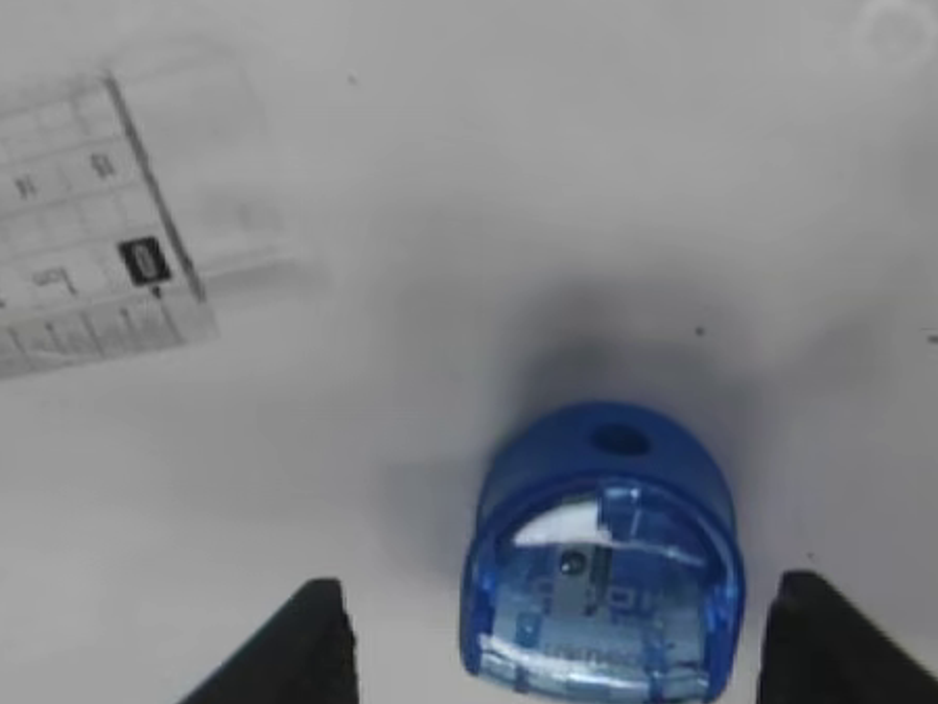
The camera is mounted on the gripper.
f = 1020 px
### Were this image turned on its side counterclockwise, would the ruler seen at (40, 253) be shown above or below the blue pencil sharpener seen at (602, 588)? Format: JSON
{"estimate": "below"}

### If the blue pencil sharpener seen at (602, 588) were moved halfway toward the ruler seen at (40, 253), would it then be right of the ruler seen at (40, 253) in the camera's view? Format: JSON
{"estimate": "yes"}

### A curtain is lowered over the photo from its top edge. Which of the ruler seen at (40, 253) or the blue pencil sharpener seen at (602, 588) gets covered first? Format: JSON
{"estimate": "the ruler"}

